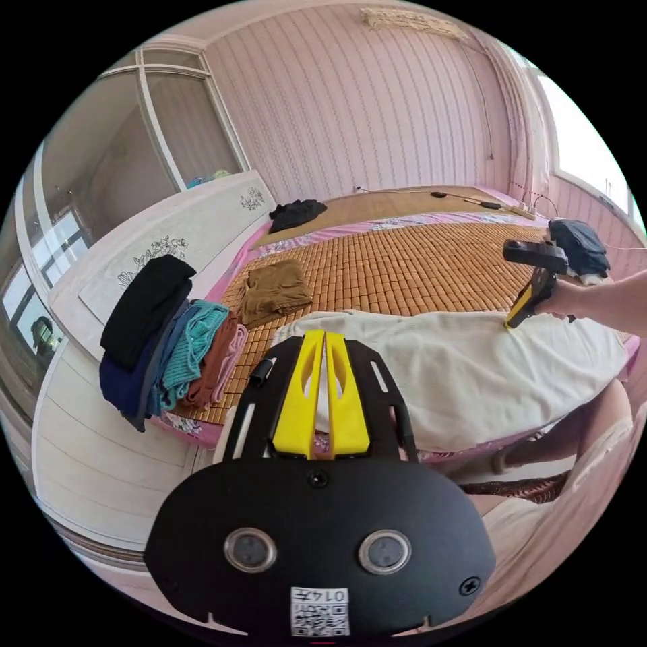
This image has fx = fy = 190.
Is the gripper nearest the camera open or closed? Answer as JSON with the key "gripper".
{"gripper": "closed"}

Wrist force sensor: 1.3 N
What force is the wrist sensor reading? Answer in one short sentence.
The wrist force sensor reads 1.3 N.

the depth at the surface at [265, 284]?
around 63.3 cm

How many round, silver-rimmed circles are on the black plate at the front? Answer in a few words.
Two circles

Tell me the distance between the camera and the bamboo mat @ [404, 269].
around 52.6 cm

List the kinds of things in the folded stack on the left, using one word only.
Clothes

